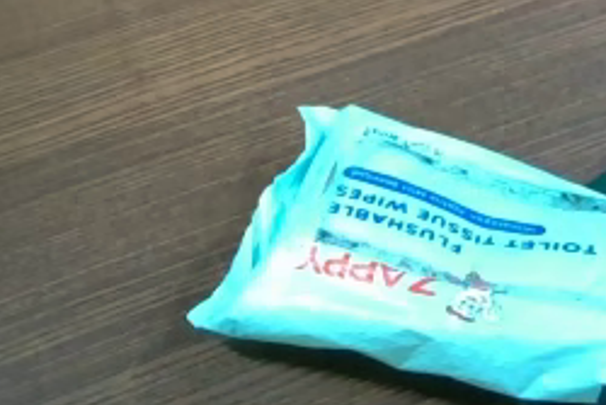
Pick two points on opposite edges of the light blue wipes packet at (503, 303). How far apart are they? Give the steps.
True size ≈ 5.7 cm
Edges: (485, 388), (532, 167)
Apparent size = √((532 − 485)² + (388 − 167)²) = 226 px
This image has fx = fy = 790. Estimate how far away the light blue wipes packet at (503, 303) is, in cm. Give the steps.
Distance from the camera = focal length × true size ÷ apparent size = 790 × 5.7 ÷ 226 = 19.9 cm
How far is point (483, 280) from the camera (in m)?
0.177
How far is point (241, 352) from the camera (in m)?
0.209
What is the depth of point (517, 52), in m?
0.268
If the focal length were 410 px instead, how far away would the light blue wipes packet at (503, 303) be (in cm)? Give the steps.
Distance from the camera = focal length × true size ÷ apparent size = 410 × 5.7 ÷ 226 = 10.3 cm
